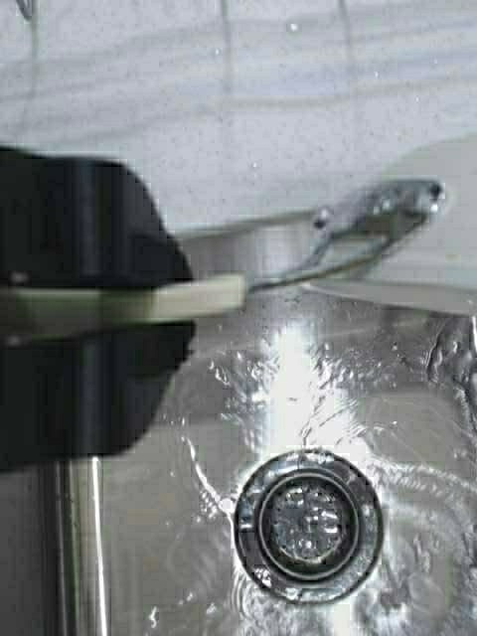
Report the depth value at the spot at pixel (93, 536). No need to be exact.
45cm.
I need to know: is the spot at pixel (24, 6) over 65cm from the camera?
No.
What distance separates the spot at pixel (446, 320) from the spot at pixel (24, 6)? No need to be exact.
36cm.
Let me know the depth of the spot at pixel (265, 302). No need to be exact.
50cm.
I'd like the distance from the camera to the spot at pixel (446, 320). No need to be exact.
50cm.
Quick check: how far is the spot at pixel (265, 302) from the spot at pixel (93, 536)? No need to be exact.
21cm.
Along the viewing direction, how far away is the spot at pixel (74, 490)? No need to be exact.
45cm.
